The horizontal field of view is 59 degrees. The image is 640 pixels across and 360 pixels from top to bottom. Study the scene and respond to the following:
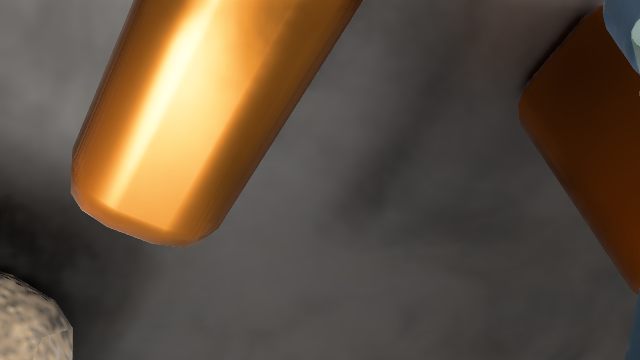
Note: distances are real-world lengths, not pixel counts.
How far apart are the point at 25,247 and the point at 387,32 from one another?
16.6 cm

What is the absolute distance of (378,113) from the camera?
20.1cm

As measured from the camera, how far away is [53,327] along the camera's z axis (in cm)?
21.2

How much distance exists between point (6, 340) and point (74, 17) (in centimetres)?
10.9

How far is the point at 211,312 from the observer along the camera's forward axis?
0.256m

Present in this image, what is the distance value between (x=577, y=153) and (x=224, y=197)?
0.098 m

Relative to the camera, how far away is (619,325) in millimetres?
275

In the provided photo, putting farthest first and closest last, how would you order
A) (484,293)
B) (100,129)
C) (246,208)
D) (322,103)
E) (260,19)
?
(484,293) → (246,208) → (322,103) → (100,129) → (260,19)

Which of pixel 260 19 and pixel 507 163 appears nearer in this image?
pixel 260 19

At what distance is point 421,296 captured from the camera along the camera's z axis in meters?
0.256

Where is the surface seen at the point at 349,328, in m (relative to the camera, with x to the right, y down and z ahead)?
(0.014, 0.070, 0.267)

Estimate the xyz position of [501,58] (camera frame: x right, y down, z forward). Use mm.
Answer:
(61, -41, 191)

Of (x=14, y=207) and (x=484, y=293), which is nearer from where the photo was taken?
(x=14, y=207)

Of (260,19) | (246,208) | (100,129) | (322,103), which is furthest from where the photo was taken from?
(246,208)

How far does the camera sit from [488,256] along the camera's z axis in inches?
9.60

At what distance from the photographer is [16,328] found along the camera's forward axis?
0.643 feet

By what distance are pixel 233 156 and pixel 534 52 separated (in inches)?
4.28

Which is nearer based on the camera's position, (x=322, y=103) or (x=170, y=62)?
(x=170, y=62)

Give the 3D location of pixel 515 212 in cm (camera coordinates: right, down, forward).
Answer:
(7.9, 1.3, 23.0)

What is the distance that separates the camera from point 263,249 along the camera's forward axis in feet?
0.772

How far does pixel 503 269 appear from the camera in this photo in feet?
0.817

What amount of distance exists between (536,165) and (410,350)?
0.115m

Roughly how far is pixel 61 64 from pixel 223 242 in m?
0.091
